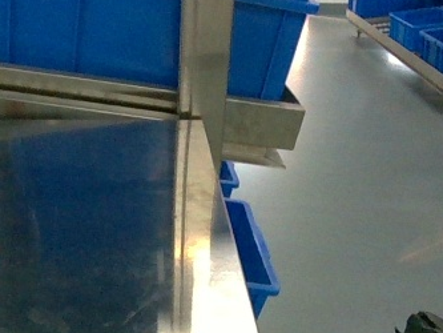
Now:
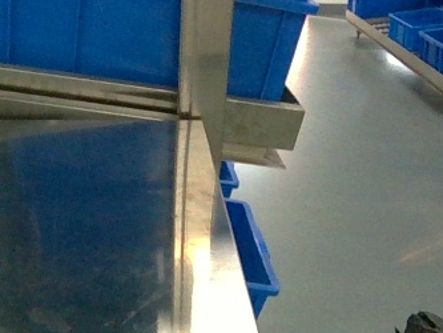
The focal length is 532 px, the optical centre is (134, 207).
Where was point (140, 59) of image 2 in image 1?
[140, 58]
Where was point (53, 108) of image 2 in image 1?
[53, 108]
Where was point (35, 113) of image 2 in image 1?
[35, 113]
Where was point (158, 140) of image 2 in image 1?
[159, 140]
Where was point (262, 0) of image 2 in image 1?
[263, 0]
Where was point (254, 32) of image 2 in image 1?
[255, 32]
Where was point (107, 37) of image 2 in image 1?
[107, 37]
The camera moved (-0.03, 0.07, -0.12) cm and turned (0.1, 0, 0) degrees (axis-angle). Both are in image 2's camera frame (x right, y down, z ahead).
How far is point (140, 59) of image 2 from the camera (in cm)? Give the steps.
In image 1: (140, 58)
Lens distortion: small
Without the rotation = (140, 58) rotated by (-0.1, 0, 0) degrees = (140, 59)
Disparity in x = 140 − 140 = 0 px, too small to triangulate
Estimated depth ≈ 80.6 cm
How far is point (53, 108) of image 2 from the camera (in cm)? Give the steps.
In image 1: (53, 108)
Lens distortion: small
Without the rotation = (53, 108) rotated by (-0.1, 0, 0) degrees = (53, 109)
Disparity in y = 109 − 108 = 1 px, too small to triangulate
Estimated depth ≈ 76.2 cm
